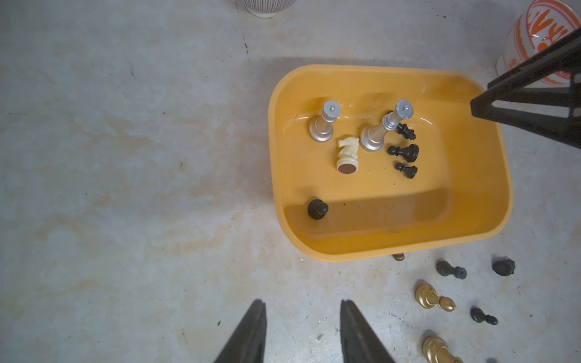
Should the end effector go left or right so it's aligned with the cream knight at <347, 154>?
right
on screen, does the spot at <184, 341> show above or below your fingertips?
below
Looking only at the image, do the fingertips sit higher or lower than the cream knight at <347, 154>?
lower
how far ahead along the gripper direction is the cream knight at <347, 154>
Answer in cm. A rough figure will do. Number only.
16
